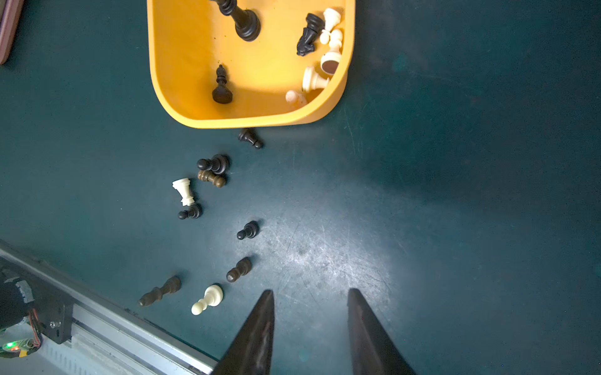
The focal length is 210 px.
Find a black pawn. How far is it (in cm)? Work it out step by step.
Location: (249, 232)
Endpoints: (241, 239), (257, 223)
Span in pixels = √((257 − 241)² + (239 − 223)²) = 23 px
Actual span ≈ 2.5 cm
Depth = focal length × actual span ÷ span in pixels = 210 × 2.5 ÷ 23 = 22.8 cm
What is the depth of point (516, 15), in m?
0.164
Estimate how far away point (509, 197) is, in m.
0.170
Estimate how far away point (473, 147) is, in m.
0.175
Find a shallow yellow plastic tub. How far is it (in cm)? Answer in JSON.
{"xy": [195, 41], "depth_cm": 20.6}
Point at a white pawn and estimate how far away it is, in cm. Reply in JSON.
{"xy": [213, 293], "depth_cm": 24.3}
